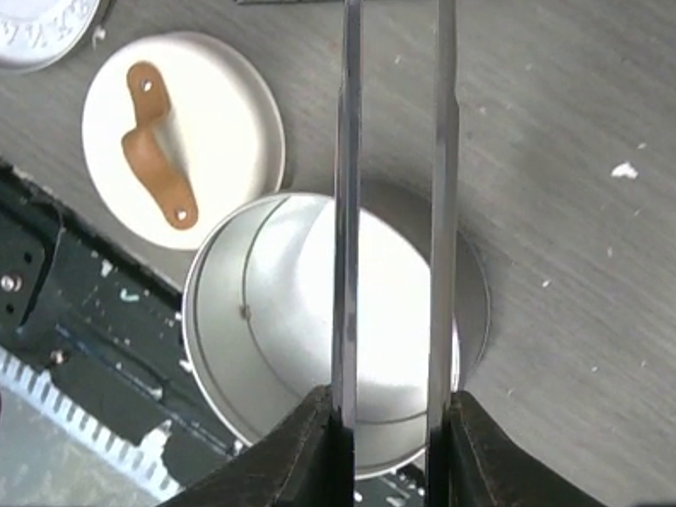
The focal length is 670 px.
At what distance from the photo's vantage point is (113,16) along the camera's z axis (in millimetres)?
372

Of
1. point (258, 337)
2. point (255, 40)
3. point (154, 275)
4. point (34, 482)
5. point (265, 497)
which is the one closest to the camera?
point (265, 497)

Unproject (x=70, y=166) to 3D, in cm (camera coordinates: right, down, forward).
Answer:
(-15.2, -4.9, 40.4)

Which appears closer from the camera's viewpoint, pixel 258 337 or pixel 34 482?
pixel 258 337

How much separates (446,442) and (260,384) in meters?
0.26

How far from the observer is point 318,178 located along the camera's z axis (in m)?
0.35

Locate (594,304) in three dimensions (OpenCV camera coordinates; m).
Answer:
(0.123, 0.024, 0.312)

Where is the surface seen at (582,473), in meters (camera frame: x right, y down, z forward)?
(0.128, 0.115, 0.331)

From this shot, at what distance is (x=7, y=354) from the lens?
0.45 meters

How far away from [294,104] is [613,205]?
16.2 cm

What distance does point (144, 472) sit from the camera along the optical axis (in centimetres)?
43.5

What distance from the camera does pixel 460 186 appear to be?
32.4 centimetres

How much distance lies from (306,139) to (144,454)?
231mm

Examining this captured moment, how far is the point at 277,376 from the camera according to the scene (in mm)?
381

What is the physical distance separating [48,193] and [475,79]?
0.871ft

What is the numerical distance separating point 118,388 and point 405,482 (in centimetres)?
18.9

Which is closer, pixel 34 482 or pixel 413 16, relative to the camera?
pixel 413 16

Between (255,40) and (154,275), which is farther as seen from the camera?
(154,275)

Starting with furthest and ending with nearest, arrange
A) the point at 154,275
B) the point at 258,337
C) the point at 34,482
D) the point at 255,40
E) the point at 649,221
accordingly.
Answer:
the point at 34,482 → the point at 154,275 → the point at 258,337 → the point at 255,40 → the point at 649,221

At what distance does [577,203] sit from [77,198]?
0.921ft

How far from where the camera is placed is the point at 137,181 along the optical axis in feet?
1.17

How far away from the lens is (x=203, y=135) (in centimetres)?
34.2

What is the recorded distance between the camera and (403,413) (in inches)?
14.11
